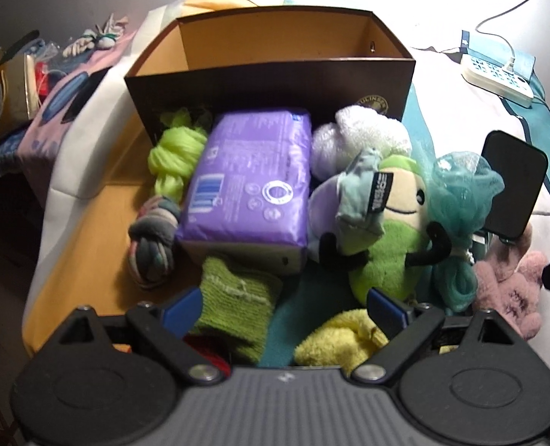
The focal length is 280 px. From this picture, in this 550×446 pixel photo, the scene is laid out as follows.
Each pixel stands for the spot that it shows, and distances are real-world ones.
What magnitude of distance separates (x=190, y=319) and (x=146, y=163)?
0.903ft

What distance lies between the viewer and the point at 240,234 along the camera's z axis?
20.2cm

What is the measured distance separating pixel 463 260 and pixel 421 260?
4.2cm

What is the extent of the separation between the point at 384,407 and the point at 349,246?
0.477ft

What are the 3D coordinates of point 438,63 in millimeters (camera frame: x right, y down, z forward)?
(331, -328, 442)

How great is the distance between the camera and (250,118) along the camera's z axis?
0.859 feet

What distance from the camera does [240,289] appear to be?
206mm

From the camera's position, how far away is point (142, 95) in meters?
0.273

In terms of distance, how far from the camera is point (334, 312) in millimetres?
226

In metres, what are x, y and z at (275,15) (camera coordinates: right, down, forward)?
(-0.005, -0.331, 0.365)

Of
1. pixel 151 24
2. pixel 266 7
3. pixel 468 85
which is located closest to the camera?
pixel 266 7

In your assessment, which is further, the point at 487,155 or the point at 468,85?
the point at 468,85

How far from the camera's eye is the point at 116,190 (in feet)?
1.030

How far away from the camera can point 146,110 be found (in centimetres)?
29.5

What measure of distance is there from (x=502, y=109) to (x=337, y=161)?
416 mm

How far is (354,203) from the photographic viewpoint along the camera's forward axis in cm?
17.4

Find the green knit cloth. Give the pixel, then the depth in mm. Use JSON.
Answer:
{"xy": [238, 303], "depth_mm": 200}

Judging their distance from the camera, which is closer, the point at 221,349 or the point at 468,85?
the point at 221,349
